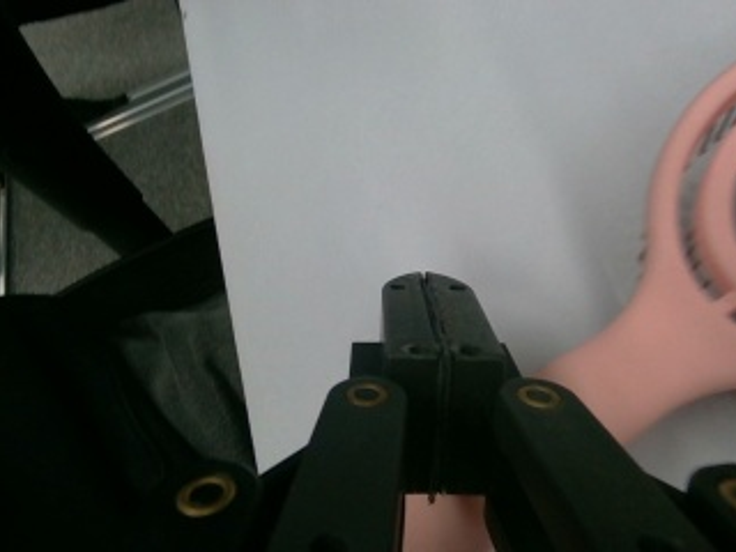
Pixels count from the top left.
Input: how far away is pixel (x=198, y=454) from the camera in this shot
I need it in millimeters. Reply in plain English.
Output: Close to 234 mm.
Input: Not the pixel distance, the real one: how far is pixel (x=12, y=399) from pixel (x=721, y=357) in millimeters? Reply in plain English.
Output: Around 260 mm.
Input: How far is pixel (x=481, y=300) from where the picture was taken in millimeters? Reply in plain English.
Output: It's 137 mm away.
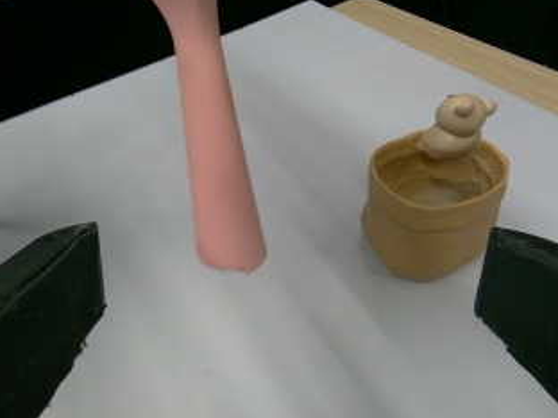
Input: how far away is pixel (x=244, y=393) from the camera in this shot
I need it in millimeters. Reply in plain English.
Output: Close to 234 mm.
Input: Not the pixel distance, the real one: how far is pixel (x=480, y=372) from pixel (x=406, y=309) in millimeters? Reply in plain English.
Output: Around 51 mm.
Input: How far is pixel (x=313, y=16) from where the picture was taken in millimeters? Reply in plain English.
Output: It's 549 mm away.
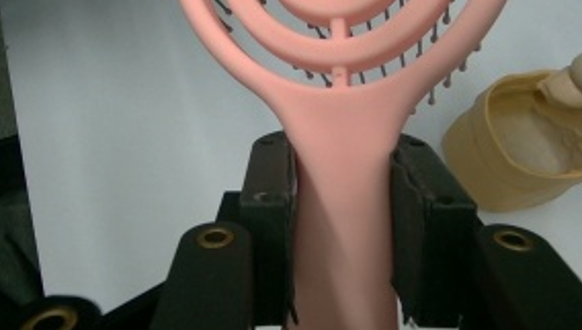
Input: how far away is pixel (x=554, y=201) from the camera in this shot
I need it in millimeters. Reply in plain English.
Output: Close to 307 mm.
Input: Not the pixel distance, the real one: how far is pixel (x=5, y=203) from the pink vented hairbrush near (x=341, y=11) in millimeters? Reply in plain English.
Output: Around 449 mm.
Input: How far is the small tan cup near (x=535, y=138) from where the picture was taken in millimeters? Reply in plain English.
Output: It's 299 mm away.
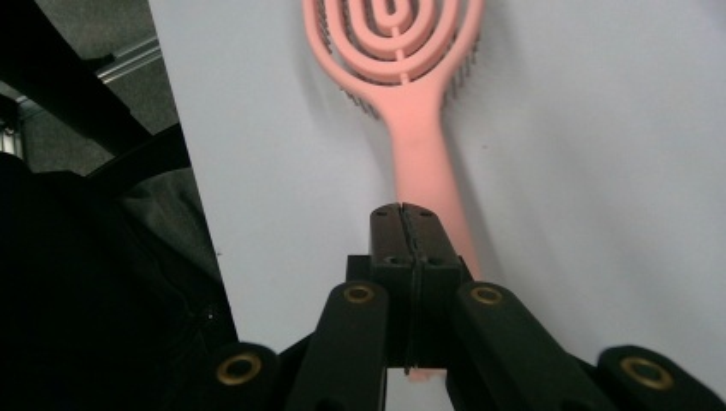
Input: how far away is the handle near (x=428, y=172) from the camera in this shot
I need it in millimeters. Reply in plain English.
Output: Close to 139 mm.
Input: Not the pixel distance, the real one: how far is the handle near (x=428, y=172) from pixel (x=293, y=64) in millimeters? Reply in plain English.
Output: Around 101 mm.
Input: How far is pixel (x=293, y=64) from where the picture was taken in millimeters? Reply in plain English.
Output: It's 192 mm away.
